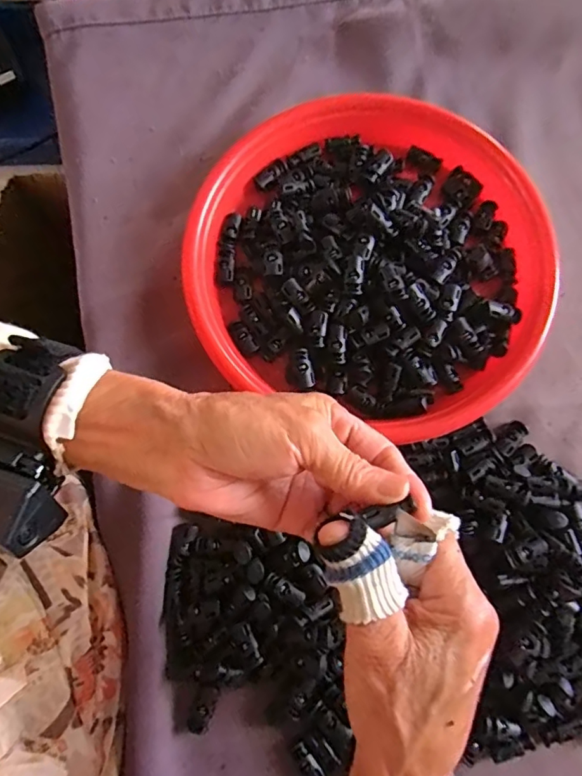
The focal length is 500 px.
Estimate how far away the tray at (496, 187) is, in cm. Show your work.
Opposite edges: (180, 269), (558, 269)
Physical span ≈ 27.3 cm
Span in pixels = 558 - 180 = 378 px
Depth = focal length * physical span / span in pixels = 500 * 27.3 / 378 = 36.1 cm
